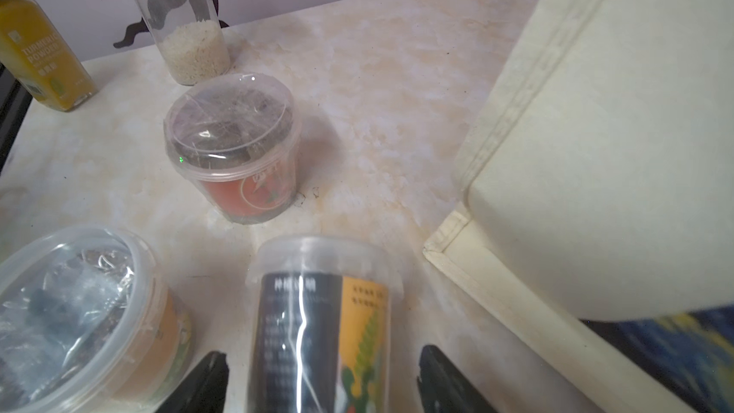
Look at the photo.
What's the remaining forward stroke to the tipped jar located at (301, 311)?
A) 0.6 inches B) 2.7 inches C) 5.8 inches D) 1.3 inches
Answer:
A)
